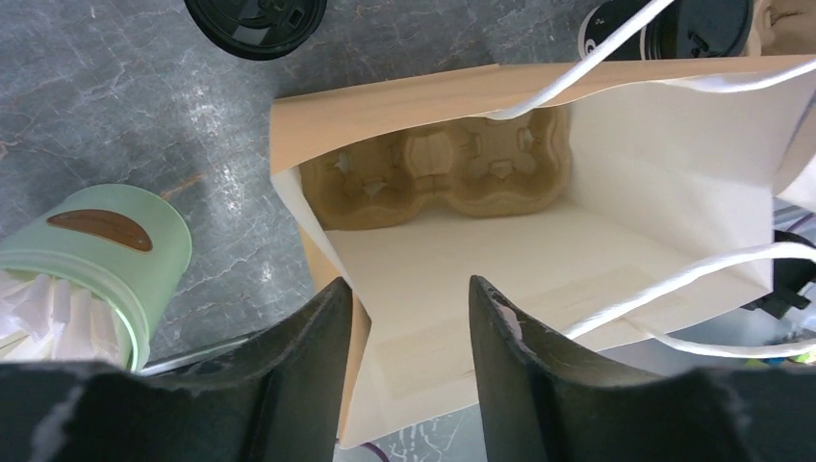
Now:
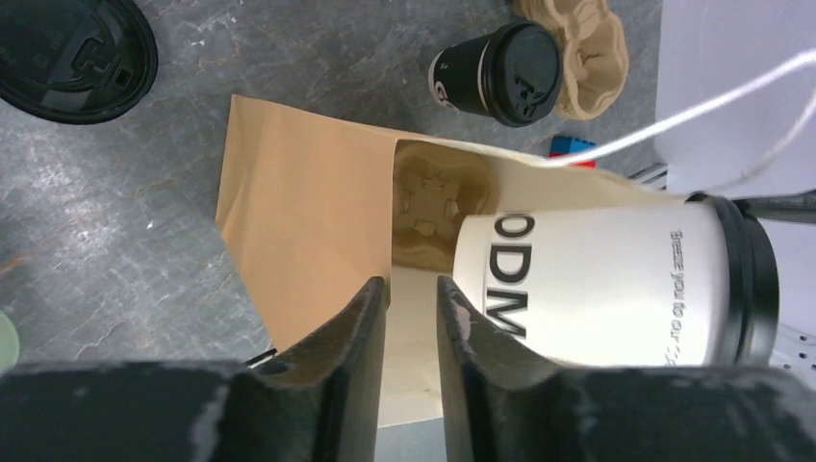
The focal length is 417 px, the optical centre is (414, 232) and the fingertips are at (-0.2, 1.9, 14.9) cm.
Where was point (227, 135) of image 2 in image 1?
[373, 80]
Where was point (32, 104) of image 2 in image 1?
[226, 36]
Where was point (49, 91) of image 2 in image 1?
[238, 27]
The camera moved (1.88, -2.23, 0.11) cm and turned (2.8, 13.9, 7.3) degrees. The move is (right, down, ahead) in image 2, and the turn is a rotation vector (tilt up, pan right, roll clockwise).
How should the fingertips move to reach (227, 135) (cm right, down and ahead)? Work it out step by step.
Match in image 1: (373, 80)
Lens distortion: small
Without the rotation = (373, 80) rotated by (-2.8, -13.9, -7.3) degrees = (249, 108)
Parallax in y = 108 - 135 = -27 px
Pixels from centre = 108 - 232 = -124 px
Depth = (focal length * move down - pixels from centre * move ahead) / parallax = (417 * (-2.23) - (-124) * 0.11) / (-27) = (-929.91 - (-13.64)) / (-27) = -916.27 / (-27) = 33.9 cm
Right of the camera: about -15.3 cm
Down from the camera: about -8.0 cm
Offset = (right, down, depth) - fingertips = (-15.3, -8.0, 33.9) - (-0.2, 1.9, 14.9) = (-15.1, -9.9, 19.0) cm
Would the fingertips close on that exact spot? no
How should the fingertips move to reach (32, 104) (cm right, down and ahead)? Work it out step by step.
Match in image 1: (226, 36)
Lens distortion: small
Without the rotation = (226, 36) rotated by (-2.8, -13.9, -7.3) degrees = (65, 66)
Parallax in y = 66 - 104 = -38 px
Pixels from centre = 66 - 232 = -166 px
Depth = (focal length * move down - pixels from centre * move ahead) / parallax = (417 * (-2.23) - (-166) * 0.11) / (-38) = (-929.91 - (-18.26)) / (-38) = -911.65 / (-38) = 24.0 cm
Right of the camera: about -22.3 cm
Down from the camera: about -7.5 cm
Offset = (right, down, depth) - fingertips = (-22.3, -7.5, 24.0) - (-0.2, 1.9, 14.9) = (-22.1, -9.4, 9.1) cm
Would the fingertips close on that exact spot? no
